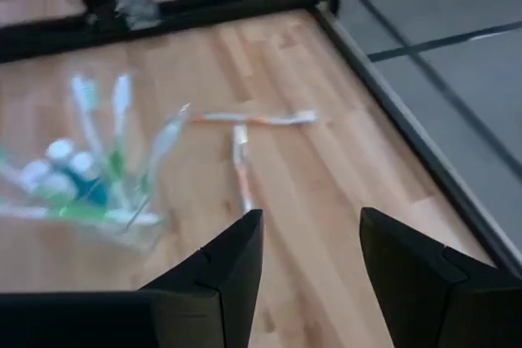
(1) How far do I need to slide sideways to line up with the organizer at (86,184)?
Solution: 212 mm left
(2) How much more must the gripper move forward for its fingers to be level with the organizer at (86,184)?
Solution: 195 mm
